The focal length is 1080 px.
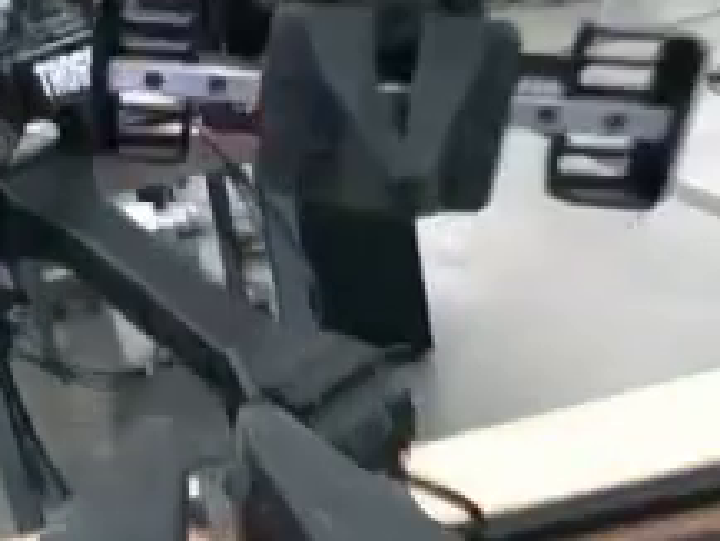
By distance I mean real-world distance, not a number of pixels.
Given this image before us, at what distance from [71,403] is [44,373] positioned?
188mm

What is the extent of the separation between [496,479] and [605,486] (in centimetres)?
6.6

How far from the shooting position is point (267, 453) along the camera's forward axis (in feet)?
0.317

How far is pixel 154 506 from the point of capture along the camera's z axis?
82 mm

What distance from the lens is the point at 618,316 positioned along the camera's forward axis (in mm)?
2794

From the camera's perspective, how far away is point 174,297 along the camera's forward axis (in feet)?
1.945

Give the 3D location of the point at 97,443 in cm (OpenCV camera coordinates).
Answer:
(-55.8, 36.9, 221.0)

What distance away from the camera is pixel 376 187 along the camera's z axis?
1.005ft

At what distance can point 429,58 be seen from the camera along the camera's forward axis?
32.1 centimetres

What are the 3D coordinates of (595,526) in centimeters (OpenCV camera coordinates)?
(12.6, 14.4, 64.5)

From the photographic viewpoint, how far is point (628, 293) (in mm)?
2907

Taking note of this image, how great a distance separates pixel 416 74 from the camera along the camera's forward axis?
12.54 inches

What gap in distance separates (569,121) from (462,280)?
2797mm

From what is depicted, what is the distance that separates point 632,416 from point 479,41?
483 mm

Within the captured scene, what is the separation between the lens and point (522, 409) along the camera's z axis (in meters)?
2.450

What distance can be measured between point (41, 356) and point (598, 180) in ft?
7.446

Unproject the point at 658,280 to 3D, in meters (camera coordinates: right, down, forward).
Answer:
(0.723, 0.028, 2.965)
